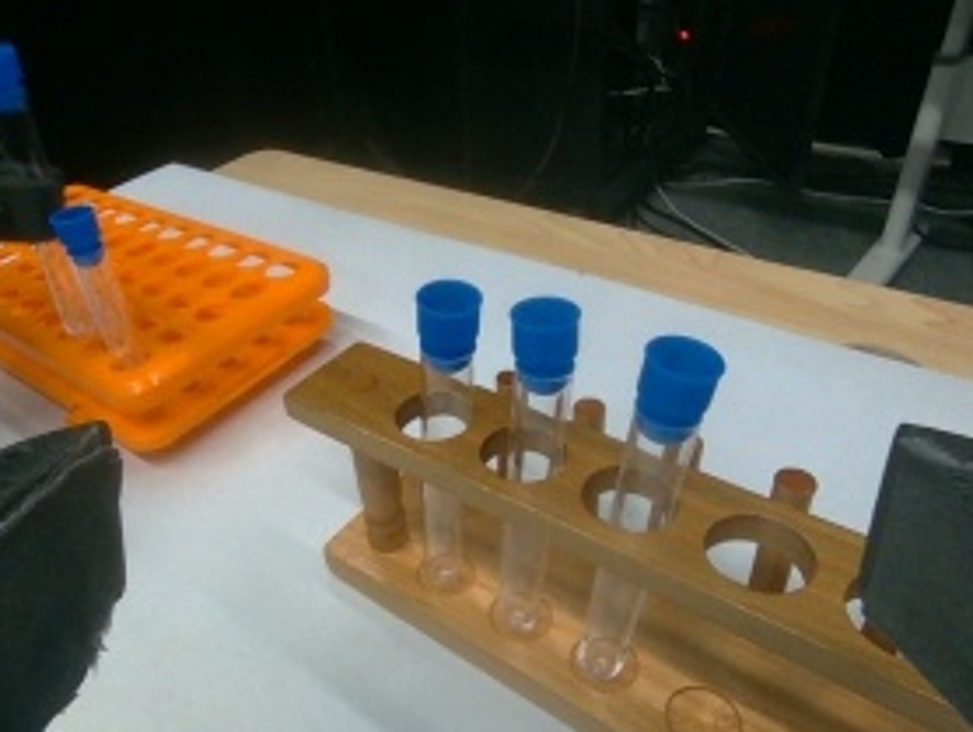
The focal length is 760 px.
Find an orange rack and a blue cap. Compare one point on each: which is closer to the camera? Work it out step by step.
Orange rack: pixel (229, 313), depth ≈ 34.7 cm
Blue cap: pixel (453, 295), depth ≈ 19.0 cm
Comparison: 19.0 < 34.7
Answer: blue cap
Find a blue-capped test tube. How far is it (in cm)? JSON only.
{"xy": [684, 369], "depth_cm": 15.3}
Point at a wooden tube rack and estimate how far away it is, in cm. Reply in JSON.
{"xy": [771, 716], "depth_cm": 20.7}
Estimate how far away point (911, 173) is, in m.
1.430
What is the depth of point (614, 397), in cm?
34.5
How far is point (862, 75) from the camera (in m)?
1.852
